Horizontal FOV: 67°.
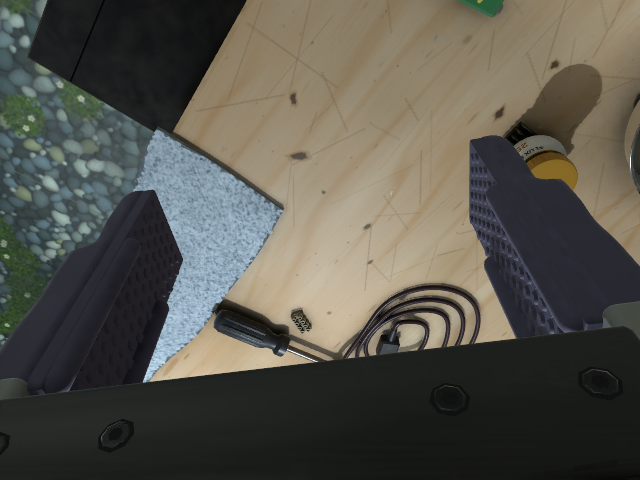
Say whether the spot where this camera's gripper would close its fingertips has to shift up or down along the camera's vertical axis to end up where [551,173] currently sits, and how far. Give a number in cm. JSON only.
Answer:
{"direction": "up", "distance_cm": 4.2}

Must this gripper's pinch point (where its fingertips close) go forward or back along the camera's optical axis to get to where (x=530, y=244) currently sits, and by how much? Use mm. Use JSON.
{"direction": "back", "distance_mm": 55}

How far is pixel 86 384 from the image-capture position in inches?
4.01

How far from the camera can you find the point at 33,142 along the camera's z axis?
3.931 ft

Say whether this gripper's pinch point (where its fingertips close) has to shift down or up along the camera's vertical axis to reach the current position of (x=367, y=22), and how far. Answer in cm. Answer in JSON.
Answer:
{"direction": "up", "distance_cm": 15.7}

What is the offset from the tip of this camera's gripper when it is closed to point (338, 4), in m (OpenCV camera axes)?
(0.016, -0.167, 0.216)

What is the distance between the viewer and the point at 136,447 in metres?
0.062

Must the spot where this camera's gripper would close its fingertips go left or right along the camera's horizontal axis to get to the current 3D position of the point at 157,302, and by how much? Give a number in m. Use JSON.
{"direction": "left", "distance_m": 0.045}

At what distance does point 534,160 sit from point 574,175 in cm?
3.4

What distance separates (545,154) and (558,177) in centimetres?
2.1

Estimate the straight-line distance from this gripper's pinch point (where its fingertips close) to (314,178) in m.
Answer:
0.303

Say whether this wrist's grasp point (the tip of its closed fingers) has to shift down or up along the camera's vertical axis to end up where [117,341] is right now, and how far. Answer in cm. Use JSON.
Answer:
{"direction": "down", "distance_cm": 3.5}

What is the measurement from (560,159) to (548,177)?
1.7 centimetres

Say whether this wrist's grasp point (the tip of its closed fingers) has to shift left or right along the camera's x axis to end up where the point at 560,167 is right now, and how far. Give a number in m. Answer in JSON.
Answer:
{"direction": "right", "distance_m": 0.193}

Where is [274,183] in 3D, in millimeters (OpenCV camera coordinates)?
(-43, -53, 455)

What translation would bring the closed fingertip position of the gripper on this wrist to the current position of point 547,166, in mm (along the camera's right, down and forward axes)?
(182, -47, 234)

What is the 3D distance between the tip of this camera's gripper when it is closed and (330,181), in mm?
304

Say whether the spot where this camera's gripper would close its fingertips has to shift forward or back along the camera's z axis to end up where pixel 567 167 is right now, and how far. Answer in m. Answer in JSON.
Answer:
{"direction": "forward", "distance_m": 0.234}

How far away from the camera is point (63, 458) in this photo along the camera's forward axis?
0.204ft

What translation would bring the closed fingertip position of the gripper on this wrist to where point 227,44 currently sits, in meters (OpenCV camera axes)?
(-0.072, -0.143, 0.232)
